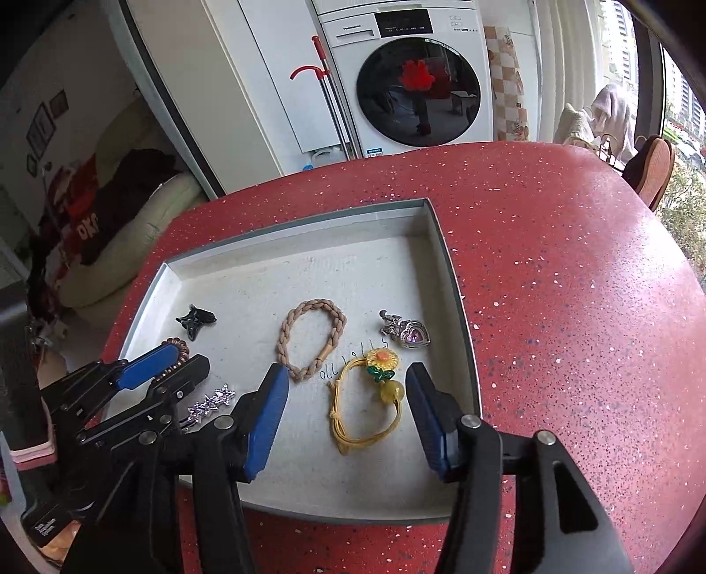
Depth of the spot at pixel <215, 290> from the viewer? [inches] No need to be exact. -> 10
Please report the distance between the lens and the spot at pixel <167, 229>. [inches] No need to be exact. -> 16
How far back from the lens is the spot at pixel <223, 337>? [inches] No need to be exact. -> 8
